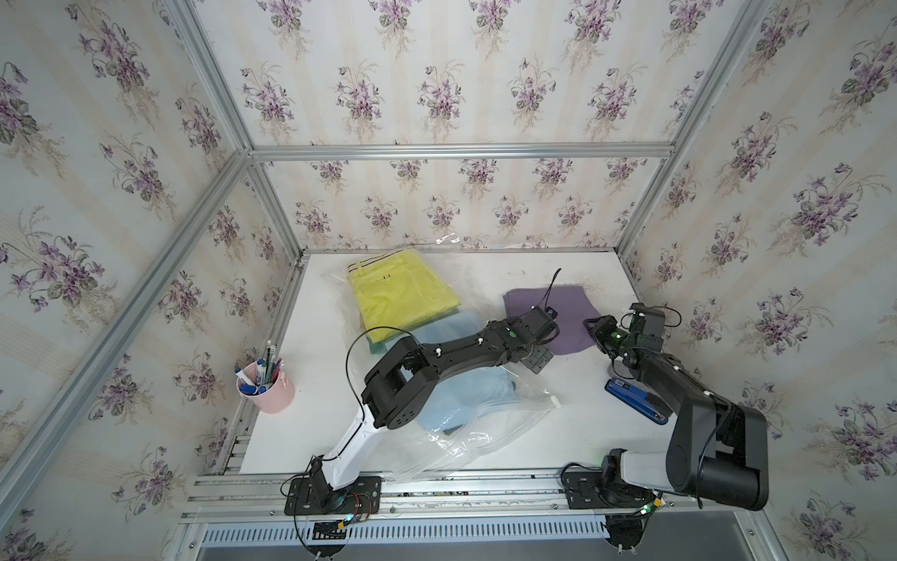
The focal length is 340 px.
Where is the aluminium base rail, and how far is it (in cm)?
(506, 508), 74.0 cm
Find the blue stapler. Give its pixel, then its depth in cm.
(637, 400), 87.1 cm
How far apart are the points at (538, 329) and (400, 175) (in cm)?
64.4
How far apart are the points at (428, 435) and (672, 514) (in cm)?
55.6
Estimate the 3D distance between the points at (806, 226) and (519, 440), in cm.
72.4
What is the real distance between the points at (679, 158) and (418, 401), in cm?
99.1
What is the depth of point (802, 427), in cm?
66.1
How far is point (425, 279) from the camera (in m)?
1.003
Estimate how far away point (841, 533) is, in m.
0.595
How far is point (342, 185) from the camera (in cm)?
107.2
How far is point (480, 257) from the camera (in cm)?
124.4
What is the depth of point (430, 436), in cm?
81.9
